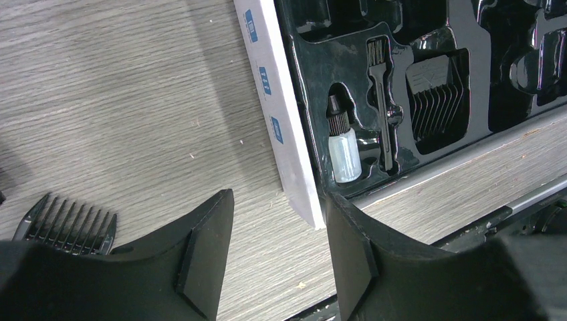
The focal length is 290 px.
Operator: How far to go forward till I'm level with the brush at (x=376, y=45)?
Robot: 0.07 meters
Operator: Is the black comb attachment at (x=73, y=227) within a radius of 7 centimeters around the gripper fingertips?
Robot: no
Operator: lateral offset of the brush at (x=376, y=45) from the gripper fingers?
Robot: right by 0.06 meters
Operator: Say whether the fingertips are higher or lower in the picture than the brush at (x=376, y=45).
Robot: lower
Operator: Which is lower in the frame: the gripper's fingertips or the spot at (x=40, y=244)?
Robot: the spot at (x=40, y=244)
